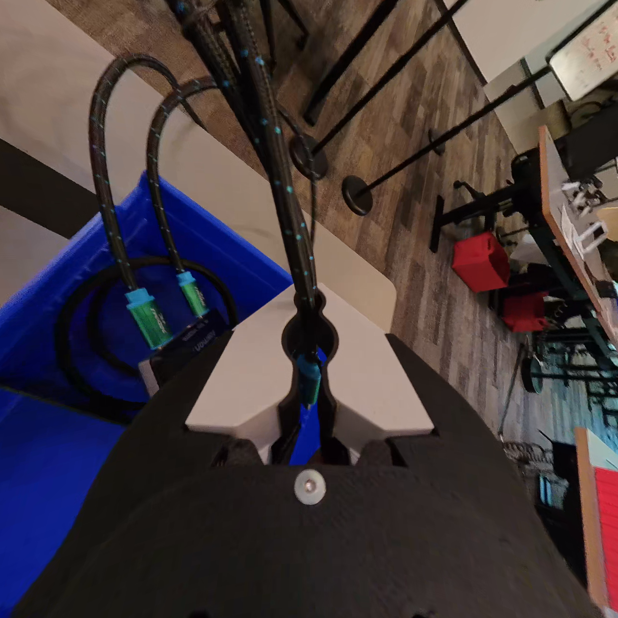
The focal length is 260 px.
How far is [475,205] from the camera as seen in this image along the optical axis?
6.152ft

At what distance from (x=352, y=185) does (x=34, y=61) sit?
1.509 metres

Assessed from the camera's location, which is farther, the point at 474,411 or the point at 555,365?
the point at 555,365

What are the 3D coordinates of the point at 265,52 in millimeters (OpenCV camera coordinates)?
(-224, -1315, 1329)

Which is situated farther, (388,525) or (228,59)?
(228,59)

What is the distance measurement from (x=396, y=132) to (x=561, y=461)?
2208 millimetres

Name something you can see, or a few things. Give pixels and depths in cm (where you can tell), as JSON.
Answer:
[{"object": "blue bin", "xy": [234, 247], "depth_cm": 20.5}, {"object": "limp braided cable", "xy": [294, 234]}]

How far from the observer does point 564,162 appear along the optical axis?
178.4cm

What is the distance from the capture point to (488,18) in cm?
280.7

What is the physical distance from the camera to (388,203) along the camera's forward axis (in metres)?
1.783

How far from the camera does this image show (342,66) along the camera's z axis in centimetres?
135.7

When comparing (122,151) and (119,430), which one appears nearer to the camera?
(119,430)

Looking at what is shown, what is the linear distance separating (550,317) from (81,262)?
345.4 cm

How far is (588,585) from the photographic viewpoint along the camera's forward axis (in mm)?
794

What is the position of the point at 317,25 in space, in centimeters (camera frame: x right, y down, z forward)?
(5.5, -176.7, 161.6)

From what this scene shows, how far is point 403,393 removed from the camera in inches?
2.87

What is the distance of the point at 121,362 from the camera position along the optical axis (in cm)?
21.4
